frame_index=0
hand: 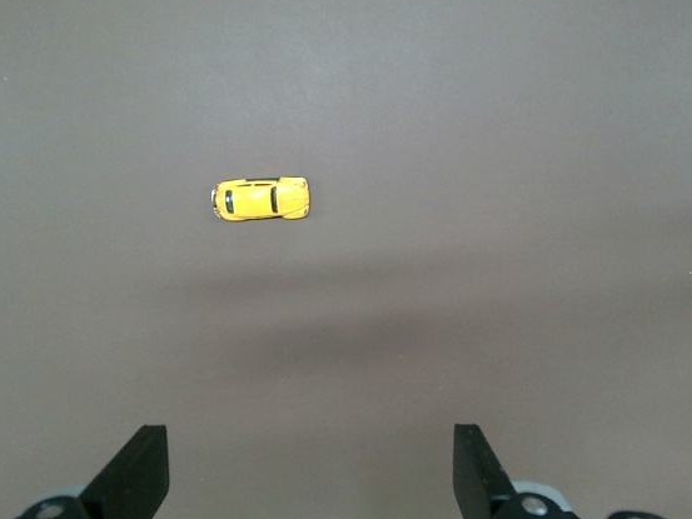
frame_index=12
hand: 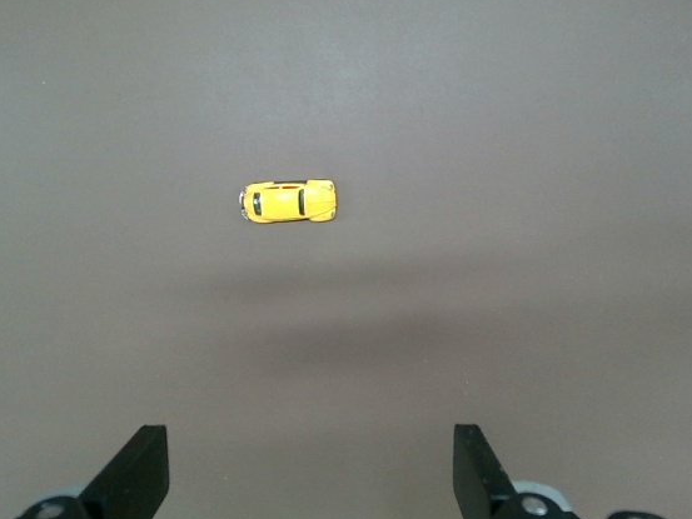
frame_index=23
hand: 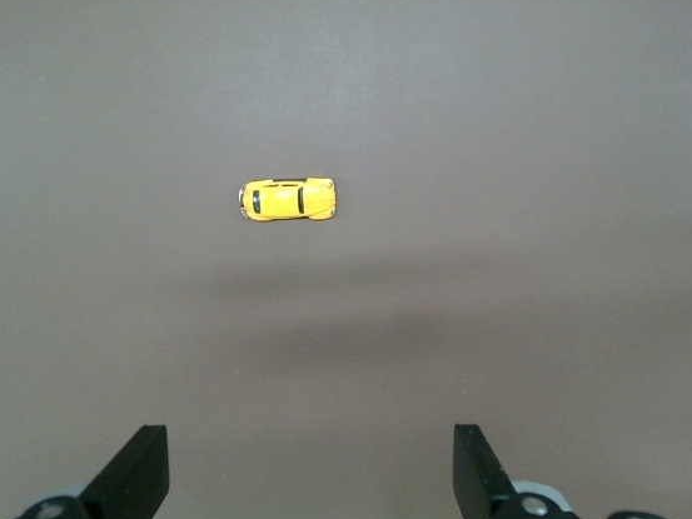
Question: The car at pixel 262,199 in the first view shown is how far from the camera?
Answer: 0.536 m

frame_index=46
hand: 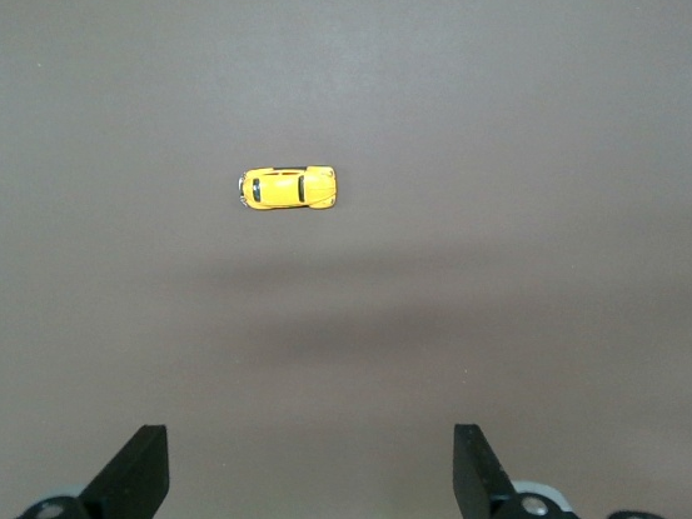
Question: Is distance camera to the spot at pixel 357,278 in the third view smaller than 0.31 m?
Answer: no

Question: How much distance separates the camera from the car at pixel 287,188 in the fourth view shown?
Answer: 0.534 m

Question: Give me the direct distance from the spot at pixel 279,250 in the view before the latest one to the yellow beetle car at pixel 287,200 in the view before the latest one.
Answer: 0.072 m

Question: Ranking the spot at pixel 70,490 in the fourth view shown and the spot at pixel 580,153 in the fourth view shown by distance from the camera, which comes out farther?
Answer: the spot at pixel 70,490 in the fourth view shown

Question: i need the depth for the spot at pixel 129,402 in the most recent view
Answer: 0.631 m

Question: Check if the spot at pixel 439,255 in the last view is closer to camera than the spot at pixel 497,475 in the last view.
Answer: no

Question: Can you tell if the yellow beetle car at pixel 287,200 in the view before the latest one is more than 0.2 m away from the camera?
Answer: yes

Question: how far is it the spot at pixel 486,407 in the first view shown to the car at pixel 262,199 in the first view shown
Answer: 0.393 m

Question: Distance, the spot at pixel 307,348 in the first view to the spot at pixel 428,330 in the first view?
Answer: 0.154 m

